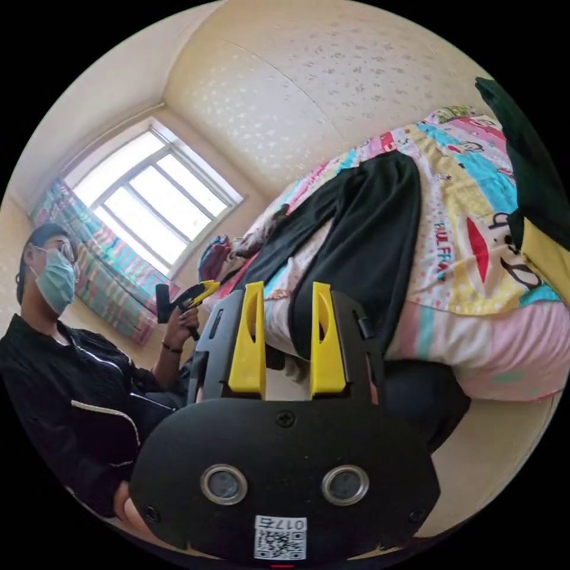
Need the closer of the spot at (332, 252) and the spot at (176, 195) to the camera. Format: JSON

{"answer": "spot at (332, 252)"}

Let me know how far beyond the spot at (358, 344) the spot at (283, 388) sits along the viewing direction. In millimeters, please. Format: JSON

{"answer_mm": 809}

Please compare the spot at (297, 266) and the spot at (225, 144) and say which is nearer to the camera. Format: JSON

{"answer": "spot at (297, 266)"}

